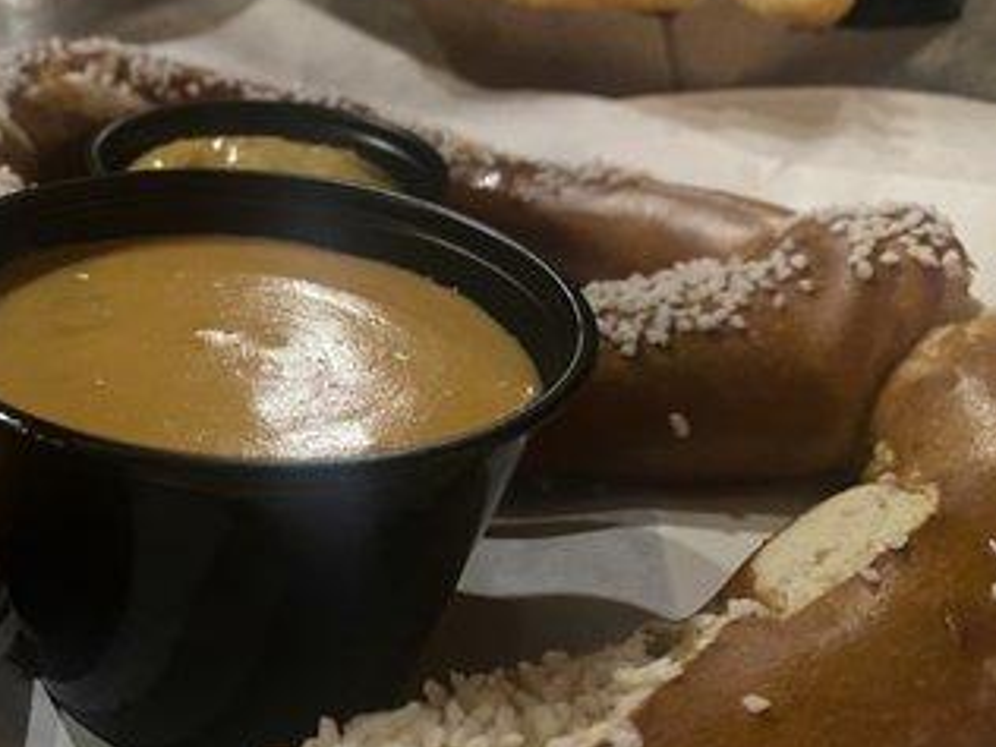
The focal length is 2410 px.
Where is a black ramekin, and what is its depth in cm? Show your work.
Pixel: (231, 537)
Endpoints: (11, 594), (578, 297)
Size in pixels = √((578 − 11)² + (594 − 297)²) = 640 px
True size ≈ 6.6 cm
Distance = focal length × true size / size in pixels = 2410 × 6.6 / 640 = 24.9 cm
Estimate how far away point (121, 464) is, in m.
0.234
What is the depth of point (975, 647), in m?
0.248
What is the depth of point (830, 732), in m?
0.236
